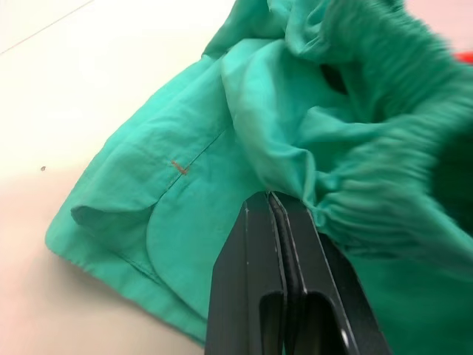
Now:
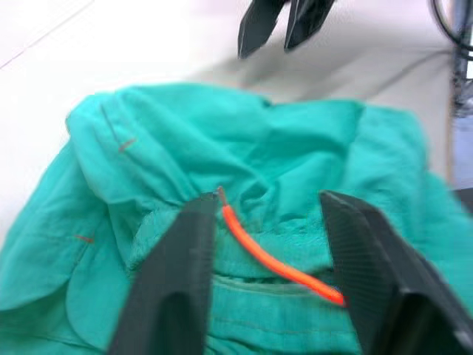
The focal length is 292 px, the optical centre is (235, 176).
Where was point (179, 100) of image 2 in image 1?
hidden
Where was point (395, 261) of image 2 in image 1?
on the gripper
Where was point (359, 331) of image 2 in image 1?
on the gripper
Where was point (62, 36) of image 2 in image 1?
out of view
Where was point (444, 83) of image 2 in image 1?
out of view
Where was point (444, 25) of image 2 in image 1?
out of view
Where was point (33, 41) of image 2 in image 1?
out of view
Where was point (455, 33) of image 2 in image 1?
out of view
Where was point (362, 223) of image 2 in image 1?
on the gripper
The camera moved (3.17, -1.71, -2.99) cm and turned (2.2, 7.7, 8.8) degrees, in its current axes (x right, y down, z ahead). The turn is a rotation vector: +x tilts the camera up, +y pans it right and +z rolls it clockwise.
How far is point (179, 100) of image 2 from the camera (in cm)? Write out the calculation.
Same point in image 1: hidden, so can't triangulate
Estimated depth ~ 17.2 cm
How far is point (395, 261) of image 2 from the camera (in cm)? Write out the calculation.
Same point in image 1: it moves with the camera, so can't triangulate
Estimated depth ~ 6.1 cm
